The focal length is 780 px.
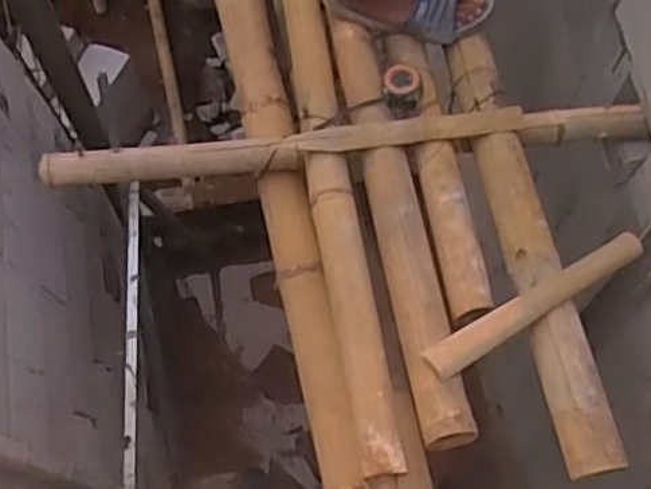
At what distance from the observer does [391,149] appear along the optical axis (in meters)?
1.233

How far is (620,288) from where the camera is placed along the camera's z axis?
1455 millimetres

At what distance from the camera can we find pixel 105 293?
2.408 metres

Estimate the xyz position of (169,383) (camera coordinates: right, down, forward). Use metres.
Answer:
(-0.564, 0.503, 2.828)

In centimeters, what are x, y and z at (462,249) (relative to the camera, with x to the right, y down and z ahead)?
(20.9, 0.7, 117.5)

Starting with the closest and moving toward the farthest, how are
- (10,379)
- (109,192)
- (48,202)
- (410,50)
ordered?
1. (410,50)
2. (10,379)
3. (48,202)
4. (109,192)

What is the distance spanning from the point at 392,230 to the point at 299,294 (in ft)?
0.699

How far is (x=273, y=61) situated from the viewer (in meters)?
1.467

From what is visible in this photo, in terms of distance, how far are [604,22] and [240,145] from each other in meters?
0.708

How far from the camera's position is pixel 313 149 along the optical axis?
4.098ft

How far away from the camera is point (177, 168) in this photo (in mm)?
1356

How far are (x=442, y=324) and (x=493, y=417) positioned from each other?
5.859 ft

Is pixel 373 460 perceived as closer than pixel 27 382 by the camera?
Yes

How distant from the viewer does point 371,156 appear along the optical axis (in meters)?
1.240

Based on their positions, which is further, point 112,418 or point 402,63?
point 112,418

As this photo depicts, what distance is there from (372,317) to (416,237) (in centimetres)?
15.2

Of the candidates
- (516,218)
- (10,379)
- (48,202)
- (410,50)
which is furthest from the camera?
(48,202)

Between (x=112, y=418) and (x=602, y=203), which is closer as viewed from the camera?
(x=602, y=203)

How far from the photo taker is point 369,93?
130.7 cm

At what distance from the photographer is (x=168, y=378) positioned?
9.214 feet

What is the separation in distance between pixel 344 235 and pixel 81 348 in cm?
115.2

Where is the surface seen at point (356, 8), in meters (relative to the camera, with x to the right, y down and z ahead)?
(0.054, -0.409, 1.345)

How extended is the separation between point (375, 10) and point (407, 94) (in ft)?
0.585
